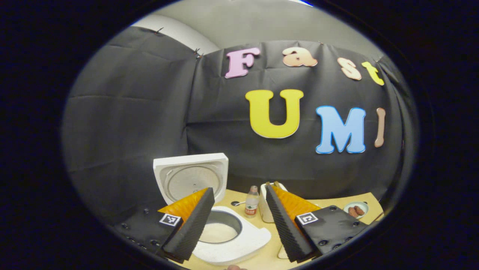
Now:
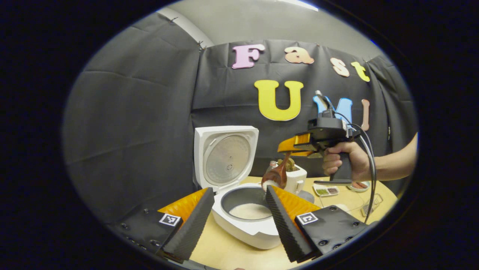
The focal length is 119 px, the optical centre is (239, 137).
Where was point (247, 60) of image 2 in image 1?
[241, 68]
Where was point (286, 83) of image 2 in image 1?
[282, 93]
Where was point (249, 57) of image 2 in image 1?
[243, 64]
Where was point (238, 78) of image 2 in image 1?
[230, 88]
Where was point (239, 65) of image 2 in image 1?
[232, 74]
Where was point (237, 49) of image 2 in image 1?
[231, 56]
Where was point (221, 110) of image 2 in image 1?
[213, 124]
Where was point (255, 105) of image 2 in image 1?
[246, 120]
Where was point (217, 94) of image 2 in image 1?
[209, 107]
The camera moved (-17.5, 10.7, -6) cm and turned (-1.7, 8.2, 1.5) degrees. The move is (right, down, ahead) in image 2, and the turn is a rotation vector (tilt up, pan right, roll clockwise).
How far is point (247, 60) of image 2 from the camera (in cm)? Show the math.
Same point in image 1: (241, 68)
Lens distortion: too large to triangulate
Depth by eye ≈ 79.2 cm
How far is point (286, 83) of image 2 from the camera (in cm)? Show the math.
Same point in image 1: (282, 93)
Lens distortion: too large to triangulate
Depth by eye ≈ 73.5 cm
